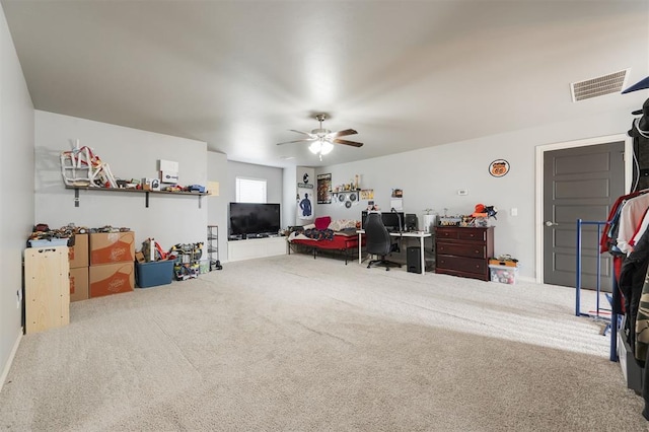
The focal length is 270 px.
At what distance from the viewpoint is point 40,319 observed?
8.24 ft

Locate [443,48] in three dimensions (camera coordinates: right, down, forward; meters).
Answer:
(0.93, -1.31, 2.15)

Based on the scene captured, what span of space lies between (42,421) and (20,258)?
5.68 ft

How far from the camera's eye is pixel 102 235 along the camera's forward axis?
3.52m

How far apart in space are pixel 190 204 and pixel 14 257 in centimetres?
276

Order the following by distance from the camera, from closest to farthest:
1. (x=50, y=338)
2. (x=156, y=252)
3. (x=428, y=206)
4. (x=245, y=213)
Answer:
1. (x=50, y=338)
2. (x=156, y=252)
3. (x=428, y=206)
4. (x=245, y=213)

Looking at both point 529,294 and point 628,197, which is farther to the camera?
point 529,294

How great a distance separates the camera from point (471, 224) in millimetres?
4438

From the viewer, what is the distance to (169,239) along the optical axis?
4621 millimetres

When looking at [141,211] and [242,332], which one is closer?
[242,332]

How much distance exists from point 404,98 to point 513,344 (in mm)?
2586

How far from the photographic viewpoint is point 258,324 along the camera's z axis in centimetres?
263

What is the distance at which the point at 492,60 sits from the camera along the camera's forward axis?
2.32 m

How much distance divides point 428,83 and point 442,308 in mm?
2382

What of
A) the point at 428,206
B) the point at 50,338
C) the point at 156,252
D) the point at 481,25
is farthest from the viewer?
the point at 428,206

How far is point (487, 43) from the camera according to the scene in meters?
2.09

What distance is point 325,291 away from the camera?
3.75 meters

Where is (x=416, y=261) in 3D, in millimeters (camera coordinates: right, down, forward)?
(1607, 790, 4801)

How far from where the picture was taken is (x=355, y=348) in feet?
7.06

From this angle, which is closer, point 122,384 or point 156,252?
point 122,384

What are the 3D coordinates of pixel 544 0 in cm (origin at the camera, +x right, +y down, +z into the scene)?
(134, -132, 167)

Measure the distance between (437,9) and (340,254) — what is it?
5.64m

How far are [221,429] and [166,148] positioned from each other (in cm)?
440
